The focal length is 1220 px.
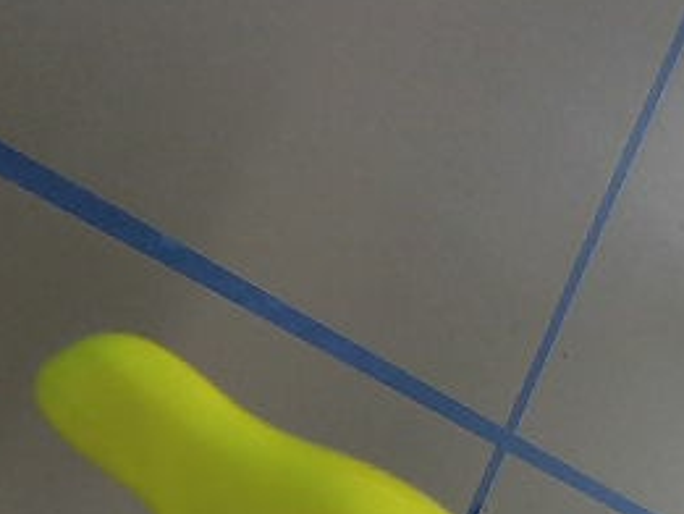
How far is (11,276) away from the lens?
409 mm

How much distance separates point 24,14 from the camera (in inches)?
15.38

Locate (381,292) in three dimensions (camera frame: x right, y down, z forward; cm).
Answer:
(1.8, 1.6, 54.5)

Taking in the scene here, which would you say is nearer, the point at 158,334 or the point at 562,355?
the point at 158,334

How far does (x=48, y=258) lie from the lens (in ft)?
1.368

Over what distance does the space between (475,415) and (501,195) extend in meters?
0.114

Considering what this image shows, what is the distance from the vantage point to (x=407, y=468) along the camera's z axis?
0.586 metres

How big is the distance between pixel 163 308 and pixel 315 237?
8.0cm

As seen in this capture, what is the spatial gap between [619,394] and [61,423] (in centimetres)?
58.8

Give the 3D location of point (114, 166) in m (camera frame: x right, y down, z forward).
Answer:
(-0.080, -0.032, 0.428)

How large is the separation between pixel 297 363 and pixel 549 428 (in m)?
0.211

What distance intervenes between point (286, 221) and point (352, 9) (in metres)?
0.089

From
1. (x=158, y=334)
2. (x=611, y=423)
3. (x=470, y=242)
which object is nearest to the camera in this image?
(x=158, y=334)

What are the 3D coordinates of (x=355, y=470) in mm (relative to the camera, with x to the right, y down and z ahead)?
(1, 24, 137)

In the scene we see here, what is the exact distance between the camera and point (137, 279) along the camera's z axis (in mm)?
446

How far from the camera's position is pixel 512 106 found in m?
0.581

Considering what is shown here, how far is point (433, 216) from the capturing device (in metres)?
0.558

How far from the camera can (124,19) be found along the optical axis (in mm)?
417

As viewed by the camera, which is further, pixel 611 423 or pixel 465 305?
pixel 611 423

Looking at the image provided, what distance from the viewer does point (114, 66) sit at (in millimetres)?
419

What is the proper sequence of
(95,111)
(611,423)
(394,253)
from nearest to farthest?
(95,111) → (394,253) → (611,423)

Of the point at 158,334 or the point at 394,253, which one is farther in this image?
the point at 394,253

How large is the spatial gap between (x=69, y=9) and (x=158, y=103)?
0.162 feet
